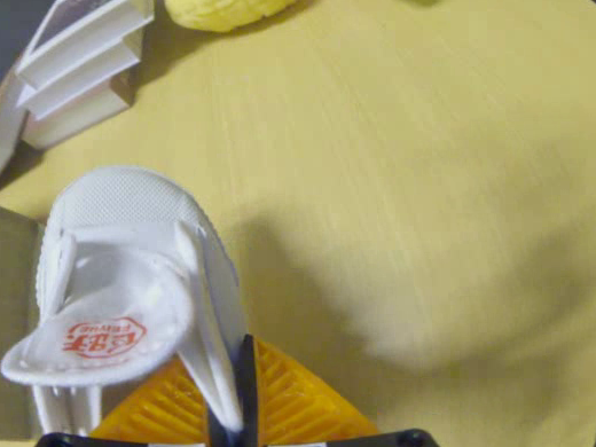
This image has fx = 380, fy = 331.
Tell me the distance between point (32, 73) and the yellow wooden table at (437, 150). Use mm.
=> 413 mm
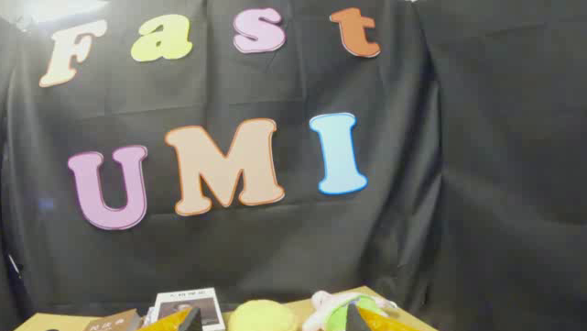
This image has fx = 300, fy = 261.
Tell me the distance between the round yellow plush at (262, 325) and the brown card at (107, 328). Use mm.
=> 420 mm
